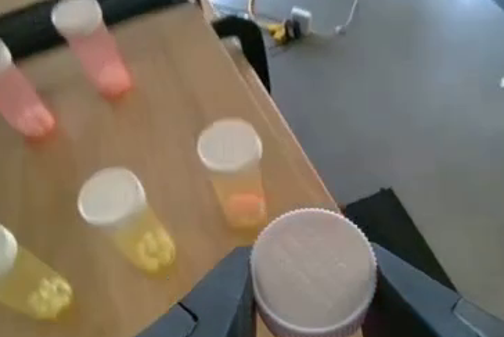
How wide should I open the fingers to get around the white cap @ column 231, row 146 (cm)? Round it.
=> 3 cm
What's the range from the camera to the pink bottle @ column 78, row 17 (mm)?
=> 249 mm
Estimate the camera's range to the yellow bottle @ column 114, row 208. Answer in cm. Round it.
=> 18 cm
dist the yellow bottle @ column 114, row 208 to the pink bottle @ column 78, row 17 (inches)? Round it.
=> 5 in
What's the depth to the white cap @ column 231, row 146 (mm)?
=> 193 mm
